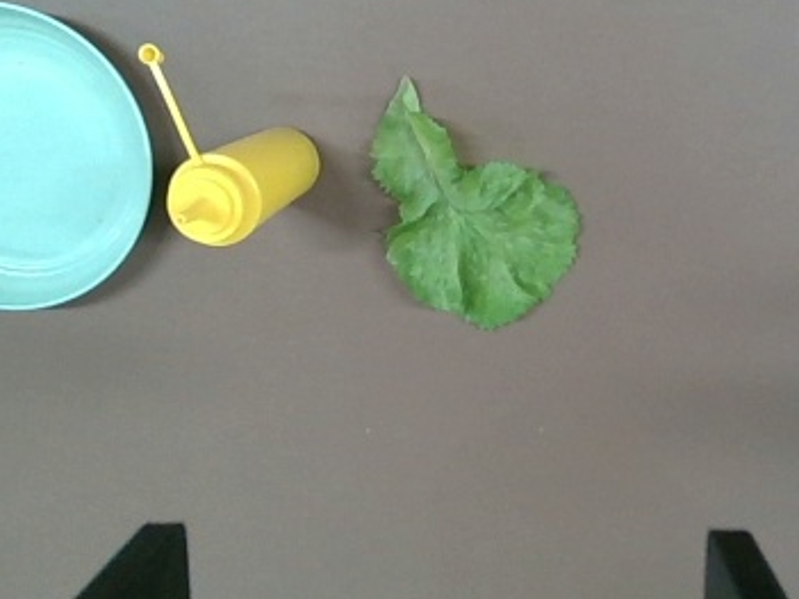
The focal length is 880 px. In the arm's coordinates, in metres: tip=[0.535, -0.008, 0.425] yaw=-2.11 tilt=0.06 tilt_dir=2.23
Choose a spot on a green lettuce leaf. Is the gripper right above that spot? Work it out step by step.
Green lettuce leaf: at (486, 238)
Going straight down, the gripper lands at: (505, 210)
Error right in the image: about -0.013 m
Error up in the image: about -0.018 m
Image right, in the arm's axes = (cos(yaw), sin(yaw)) = (cos(-2.11), sin(-2.11)) = (-0.513, -0.858)
Image up, in the arm's axes = (-sin(yaw), cos(yaw)) = (0.858, -0.513)
Move = error right * image right + error up * image up = -0.013 * (-0.513, -0.858) + (-0.018) * (0.858, -0.513) = (-0.009, 0.020) m
Target = tip + move = (0.535, -0.008) + (-0.009, 0.020) = (0.526, 0.012) m
Distance to move = sqrt((-0.009)^2 + 0.020^2) = 0.022 m
Lined up (within 0.02 m)? 0.022 >= 0.02, so no
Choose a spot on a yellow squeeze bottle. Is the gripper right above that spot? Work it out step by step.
Yellow squeeze bottle: at (226, 190)
Going straight down, the gripper lands at: (505, 210)
Error right in the image: about -0.133 m
Error up in the image: about 0.033 m
Image right, in the arm's axes = (cos(yaw), sin(yaw)) = (cos(-2.11), sin(-2.11)) = (-0.513, -0.858)
Image up, in the arm's axes = (-sin(yaw), cos(yaw)) = (0.858, -0.513)
Move = error right * image right + error up * image up = -0.133 * (-0.513, -0.858) + 0.033 * (0.858, -0.513) = (0.097, 0.097) m
Target = tip + move = (0.535, -0.008) + (0.097, 0.097) = (0.632, 0.089) m
Distance to move = sqrt(0.097^2 + 0.097^2) = 0.137 m
Lined up (within 0.02 m)? 0.137 >= 0.02, so no
